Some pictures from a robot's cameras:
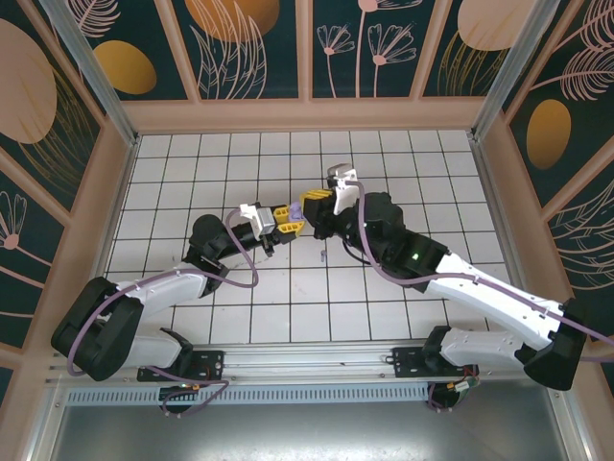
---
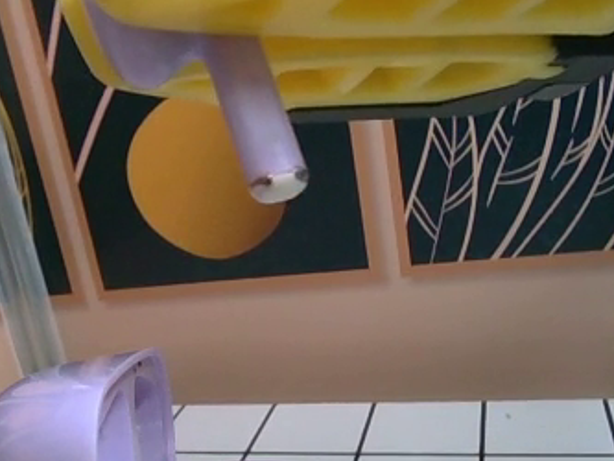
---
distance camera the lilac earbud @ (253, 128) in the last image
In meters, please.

0.073 metres.

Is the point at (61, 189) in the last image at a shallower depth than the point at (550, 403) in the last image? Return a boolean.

False

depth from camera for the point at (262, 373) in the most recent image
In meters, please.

0.795 metres.

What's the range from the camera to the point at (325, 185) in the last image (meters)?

0.731 metres.

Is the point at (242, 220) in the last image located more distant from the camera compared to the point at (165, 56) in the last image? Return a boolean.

True

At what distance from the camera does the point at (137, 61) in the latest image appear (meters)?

0.075 metres.

